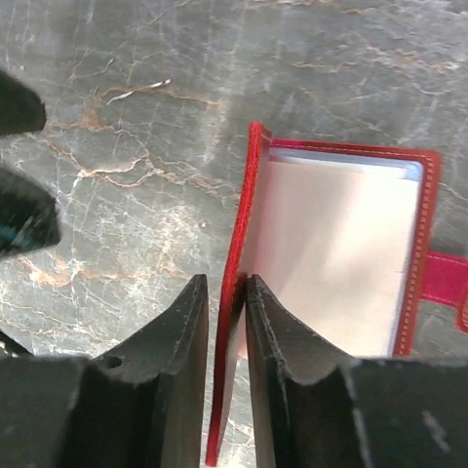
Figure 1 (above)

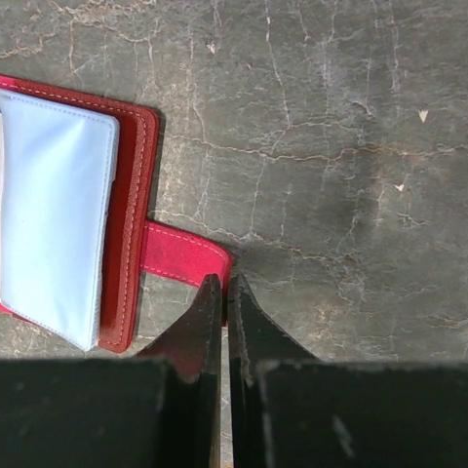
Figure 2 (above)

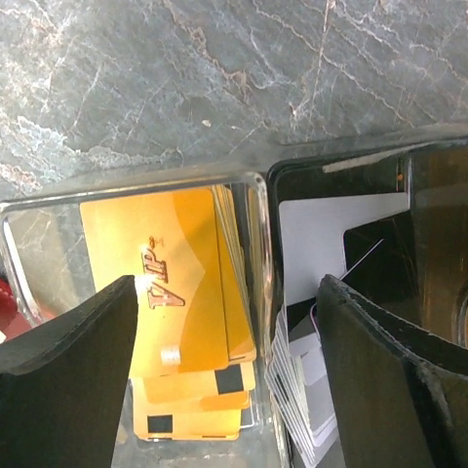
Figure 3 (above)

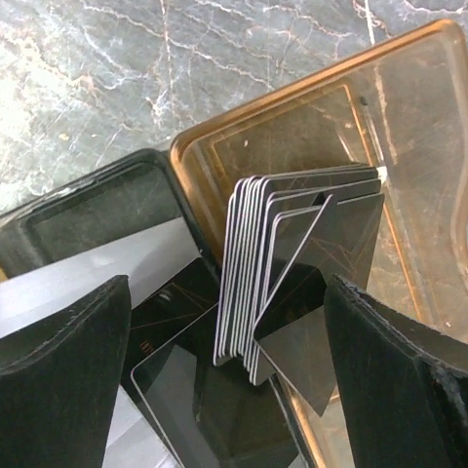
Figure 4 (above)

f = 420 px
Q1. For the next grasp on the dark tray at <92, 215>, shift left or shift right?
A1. Left.

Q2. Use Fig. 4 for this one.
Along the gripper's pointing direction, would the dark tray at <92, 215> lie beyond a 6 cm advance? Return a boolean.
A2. False

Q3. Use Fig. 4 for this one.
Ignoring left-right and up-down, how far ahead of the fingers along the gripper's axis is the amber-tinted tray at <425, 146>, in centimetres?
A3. ~6.1 cm.

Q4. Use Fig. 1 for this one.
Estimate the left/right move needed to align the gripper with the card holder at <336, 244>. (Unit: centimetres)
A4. Right by 4.7 cm.

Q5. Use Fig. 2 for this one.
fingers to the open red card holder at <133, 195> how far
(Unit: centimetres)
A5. ~4.9 cm.

